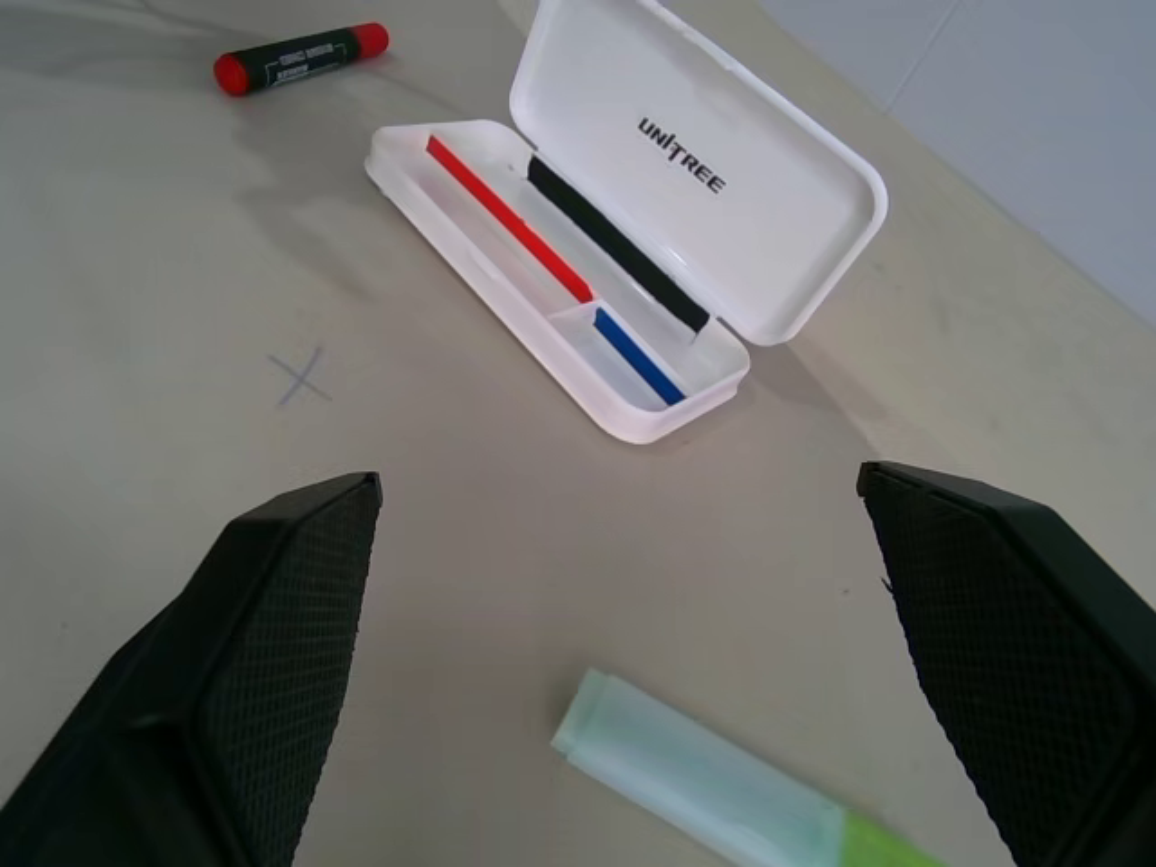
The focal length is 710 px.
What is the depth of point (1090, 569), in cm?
6.6
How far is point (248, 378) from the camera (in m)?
0.248
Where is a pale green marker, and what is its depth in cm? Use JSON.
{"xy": [620, 736], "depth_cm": 21.1}
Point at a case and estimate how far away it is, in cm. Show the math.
Location: (732, 190)
Endpoints: (499, 315), (755, 78)
Apparent size = √((755 − 499)² + (315 − 78)²) = 349 px
Physical size ≈ 14.2 cm
Distance = focal length × physical size / apparent size = 710 × 14.2 / 349 = 28.9 cm
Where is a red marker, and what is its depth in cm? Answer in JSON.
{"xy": [286, 62], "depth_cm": 35.6}
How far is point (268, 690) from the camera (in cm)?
6.6
